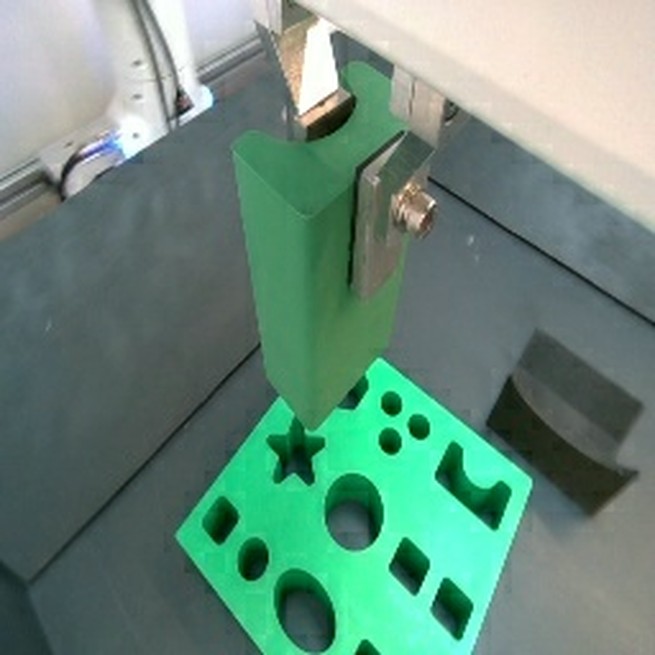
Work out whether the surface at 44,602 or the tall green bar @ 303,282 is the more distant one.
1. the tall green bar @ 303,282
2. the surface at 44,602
2

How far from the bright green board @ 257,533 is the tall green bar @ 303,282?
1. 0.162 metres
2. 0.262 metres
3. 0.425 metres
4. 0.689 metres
2

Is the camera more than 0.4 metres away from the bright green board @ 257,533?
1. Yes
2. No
2

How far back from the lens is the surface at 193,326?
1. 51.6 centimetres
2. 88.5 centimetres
1

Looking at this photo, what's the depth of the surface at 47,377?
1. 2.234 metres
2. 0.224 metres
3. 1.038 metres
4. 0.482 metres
4

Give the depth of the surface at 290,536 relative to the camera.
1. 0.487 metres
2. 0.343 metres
2

